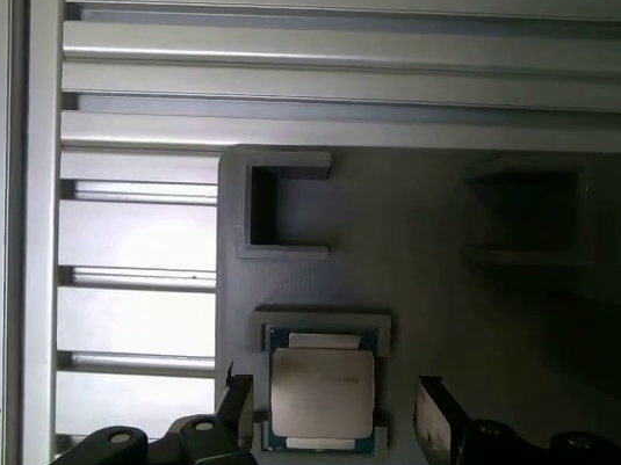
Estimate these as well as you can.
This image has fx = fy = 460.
(1) How far is the spot at pixel (201, 319) from where the picture was taken?
Solution: 20.7 centimeters
(2) Estimate the distance between the camera and the spot at pixel (535, 1).
Solution: 20.7 centimeters
(3) From the camera, how far is the spot at pixel (440, 11)?
Solution: 20.7 centimeters
